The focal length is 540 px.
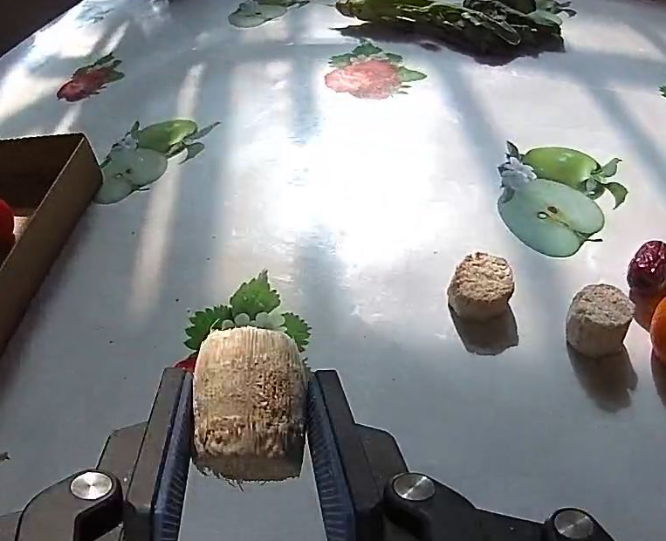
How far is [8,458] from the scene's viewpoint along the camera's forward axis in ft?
0.657

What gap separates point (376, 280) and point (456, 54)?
23.0 centimetres

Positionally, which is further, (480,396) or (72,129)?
(72,129)

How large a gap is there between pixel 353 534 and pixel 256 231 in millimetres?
218

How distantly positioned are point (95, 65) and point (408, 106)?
1.066ft

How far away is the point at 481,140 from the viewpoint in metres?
0.310

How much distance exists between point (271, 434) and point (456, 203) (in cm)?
19.8

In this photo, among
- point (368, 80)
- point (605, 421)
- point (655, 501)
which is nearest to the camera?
point (655, 501)

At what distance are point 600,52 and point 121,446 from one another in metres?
0.435

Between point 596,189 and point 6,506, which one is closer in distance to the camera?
point 6,506

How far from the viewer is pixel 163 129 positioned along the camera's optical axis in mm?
360

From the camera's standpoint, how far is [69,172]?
28.7 centimetres

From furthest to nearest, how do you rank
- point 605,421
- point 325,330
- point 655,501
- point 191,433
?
1. point 325,330
2. point 605,421
3. point 655,501
4. point 191,433

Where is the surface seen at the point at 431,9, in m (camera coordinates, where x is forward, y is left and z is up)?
(0.399, -0.088, 0.211)

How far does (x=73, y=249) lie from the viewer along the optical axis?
0.946ft

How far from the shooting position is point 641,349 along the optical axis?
8.20 inches

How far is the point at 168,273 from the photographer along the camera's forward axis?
267mm

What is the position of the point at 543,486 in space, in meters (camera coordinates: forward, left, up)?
(0.178, -0.081, -0.080)

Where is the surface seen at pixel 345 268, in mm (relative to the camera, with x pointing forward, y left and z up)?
(257, -6, 1)

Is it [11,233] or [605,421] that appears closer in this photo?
[605,421]

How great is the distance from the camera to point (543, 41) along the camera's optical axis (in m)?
0.389

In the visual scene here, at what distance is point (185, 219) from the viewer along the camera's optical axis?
292 millimetres
